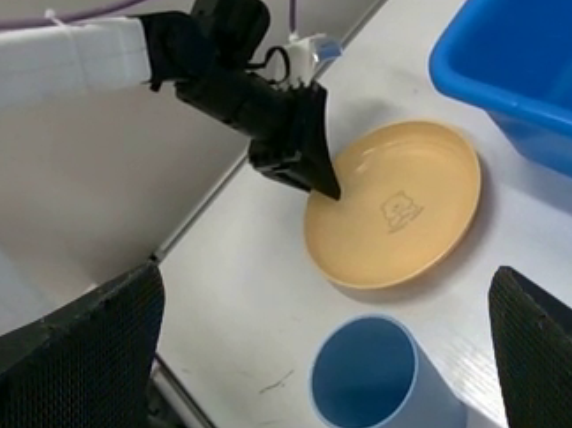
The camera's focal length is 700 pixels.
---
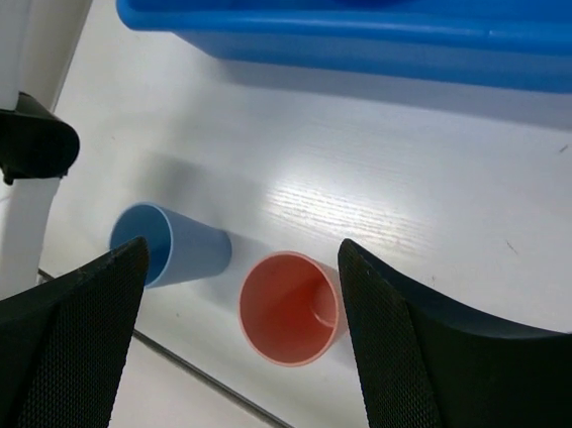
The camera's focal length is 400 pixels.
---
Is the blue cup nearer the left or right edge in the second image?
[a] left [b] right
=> a
